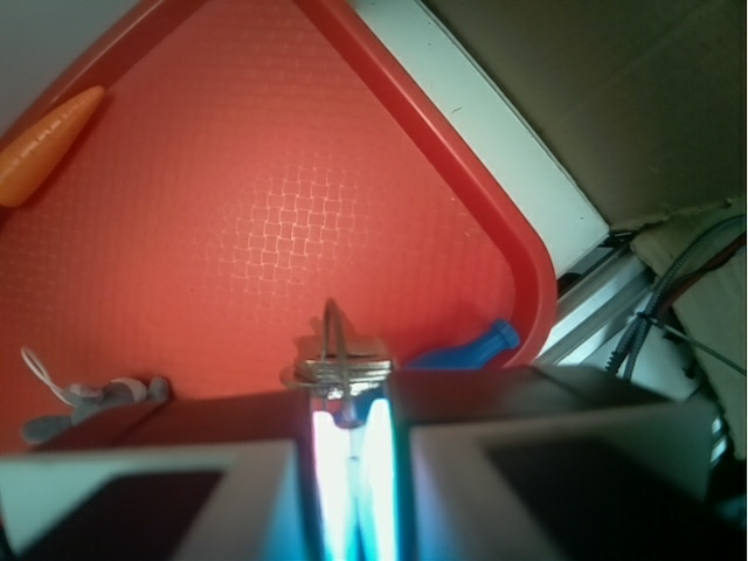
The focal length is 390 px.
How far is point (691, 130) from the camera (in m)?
0.14
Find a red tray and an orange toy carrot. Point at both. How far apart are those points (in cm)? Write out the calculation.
Red tray: at (265, 170), depth ≈ 22.3 cm
Orange toy carrot: at (37, 151), depth ≈ 20.7 cm
Offset across the image ≈ 13.2 cm
Depth offset = 22.3 - 20.7 = 1.6 cm
Distance = √(offset across the image² + depth offset²) = √(13.2² + 1.6²) = 13.3 cm
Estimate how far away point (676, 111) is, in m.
0.14
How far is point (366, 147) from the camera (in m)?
0.22
